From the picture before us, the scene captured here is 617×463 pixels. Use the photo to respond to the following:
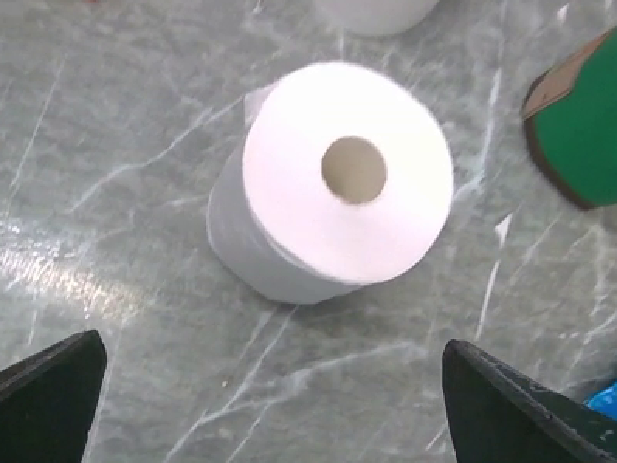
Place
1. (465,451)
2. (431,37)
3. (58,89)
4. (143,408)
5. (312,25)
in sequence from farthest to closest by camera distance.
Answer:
(431,37), (312,25), (58,89), (143,408), (465,451)

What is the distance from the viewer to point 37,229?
34.4 cm

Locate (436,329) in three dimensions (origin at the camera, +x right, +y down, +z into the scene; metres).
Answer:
(0.087, 0.067, 0.413)

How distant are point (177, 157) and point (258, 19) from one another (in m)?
0.114

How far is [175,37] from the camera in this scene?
1.300 ft

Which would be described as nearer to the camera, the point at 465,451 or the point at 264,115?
the point at 465,451

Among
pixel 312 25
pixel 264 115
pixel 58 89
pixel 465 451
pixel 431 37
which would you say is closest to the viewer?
pixel 465 451

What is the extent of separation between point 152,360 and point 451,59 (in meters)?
0.305

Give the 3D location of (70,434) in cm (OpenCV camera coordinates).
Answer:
(-5.1, 4.4, 12.6)

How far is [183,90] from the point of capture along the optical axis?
390 mm

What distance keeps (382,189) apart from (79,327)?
0.186 meters

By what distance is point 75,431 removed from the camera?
5.06 inches

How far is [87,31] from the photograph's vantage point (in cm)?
37.8

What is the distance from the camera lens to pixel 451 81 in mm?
460

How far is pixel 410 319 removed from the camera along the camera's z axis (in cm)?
40.8

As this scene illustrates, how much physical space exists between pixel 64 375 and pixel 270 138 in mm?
187

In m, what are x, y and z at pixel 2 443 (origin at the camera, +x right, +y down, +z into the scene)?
(-0.051, 0.035, 0.096)

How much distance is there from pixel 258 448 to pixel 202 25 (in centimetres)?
27.1

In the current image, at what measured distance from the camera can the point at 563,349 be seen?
44.3 centimetres

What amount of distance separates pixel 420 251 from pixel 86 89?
0.732 ft

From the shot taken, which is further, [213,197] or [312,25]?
[312,25]

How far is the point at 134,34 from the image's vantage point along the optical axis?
0.387 m

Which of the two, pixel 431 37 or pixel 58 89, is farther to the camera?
pixel 431 37
